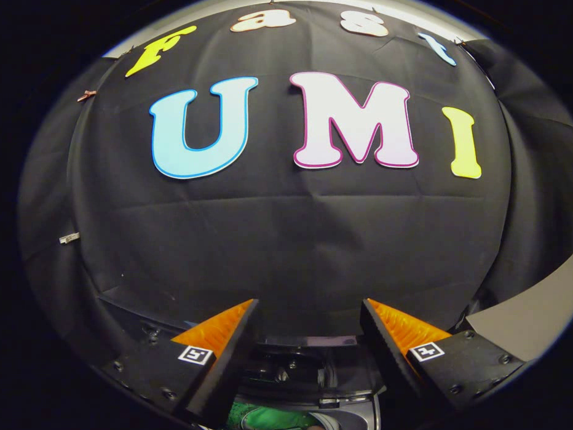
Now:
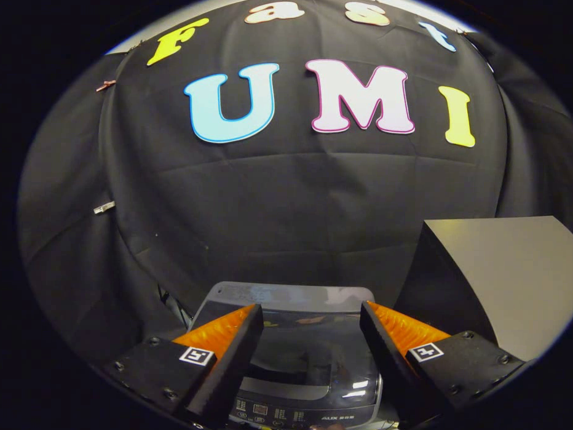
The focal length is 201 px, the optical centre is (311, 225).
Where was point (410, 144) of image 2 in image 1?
[414, 180]
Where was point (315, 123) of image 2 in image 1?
[298, 155]
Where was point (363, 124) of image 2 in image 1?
[359, 157]
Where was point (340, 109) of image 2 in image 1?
[330, 136]
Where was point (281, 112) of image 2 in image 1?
[256, 140]
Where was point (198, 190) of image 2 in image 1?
[158, 235]
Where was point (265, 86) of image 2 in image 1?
[239, 105]
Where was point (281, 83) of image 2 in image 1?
[259, 102]
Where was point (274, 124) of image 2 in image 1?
[247, 156]
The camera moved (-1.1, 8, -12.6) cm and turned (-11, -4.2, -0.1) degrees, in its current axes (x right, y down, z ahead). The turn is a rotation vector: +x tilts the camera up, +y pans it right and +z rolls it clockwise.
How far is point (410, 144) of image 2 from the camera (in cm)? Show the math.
In image 1: (414, 180)
Lens distortion: too large to triangulate
Depth by eye: about 56.3 cm
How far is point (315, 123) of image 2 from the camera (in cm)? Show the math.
In image 1: (298, 155)
Lens distortion: too large to triangulate
Depth by eye: about 52.9 cm
